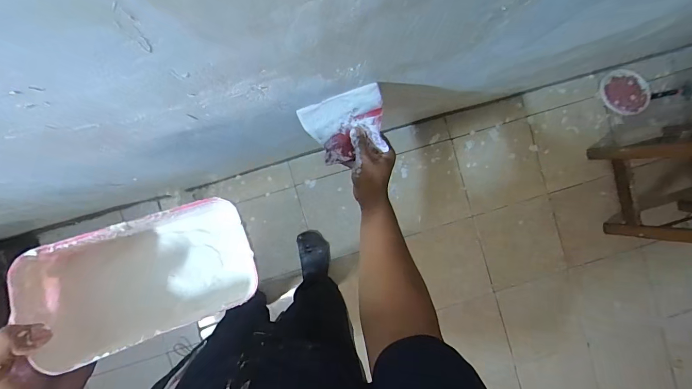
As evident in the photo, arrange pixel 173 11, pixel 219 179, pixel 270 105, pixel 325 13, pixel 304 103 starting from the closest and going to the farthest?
pixel 173 11, pixel 325 13, pixel 270 105, pixel 304 103, pixel 219 179

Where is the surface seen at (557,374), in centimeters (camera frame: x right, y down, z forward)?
(78.8, 67.0, 126.8)

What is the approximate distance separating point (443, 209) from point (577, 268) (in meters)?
0.585

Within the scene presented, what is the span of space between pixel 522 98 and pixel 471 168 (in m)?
0.320

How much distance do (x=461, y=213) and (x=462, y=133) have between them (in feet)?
0.950

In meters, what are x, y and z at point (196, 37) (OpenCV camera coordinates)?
(-0.099, -0.104, 0.226)

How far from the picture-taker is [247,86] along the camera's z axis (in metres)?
0.343

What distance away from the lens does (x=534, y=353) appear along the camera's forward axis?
1.228 m

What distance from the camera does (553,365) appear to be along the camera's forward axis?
1.241 m

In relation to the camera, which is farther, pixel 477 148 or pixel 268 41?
pixel 477 148

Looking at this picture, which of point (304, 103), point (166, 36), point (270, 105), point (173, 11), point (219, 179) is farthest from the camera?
point (219, 179)

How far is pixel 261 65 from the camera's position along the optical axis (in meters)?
0.306

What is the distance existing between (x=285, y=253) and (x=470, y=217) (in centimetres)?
68.1

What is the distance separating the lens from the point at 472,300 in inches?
49.08

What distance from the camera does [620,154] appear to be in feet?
3.709

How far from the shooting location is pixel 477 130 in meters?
1.237

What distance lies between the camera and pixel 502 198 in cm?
123.6

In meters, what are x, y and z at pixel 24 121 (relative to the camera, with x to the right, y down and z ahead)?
(-0.256, -0.058, 0.270)

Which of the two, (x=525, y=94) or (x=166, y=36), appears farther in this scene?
(x=525, y=94)

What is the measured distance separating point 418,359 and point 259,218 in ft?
3.109

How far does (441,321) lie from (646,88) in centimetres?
113.6

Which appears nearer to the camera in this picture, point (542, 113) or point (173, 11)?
point (173, 11)

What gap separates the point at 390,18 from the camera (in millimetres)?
289
